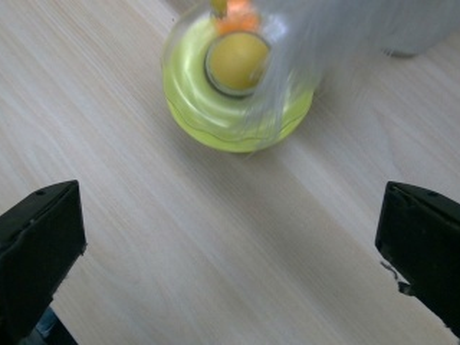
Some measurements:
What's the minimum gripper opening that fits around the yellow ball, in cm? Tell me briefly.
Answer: Best guess: 3.0 cm.
